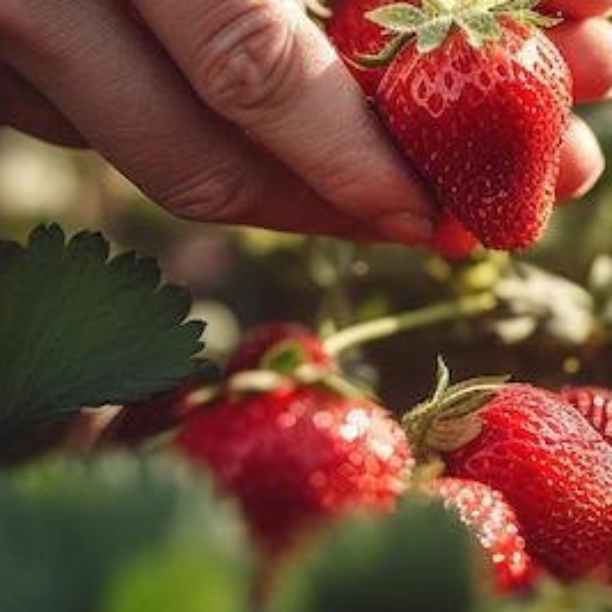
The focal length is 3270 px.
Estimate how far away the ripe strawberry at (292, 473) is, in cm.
46.9
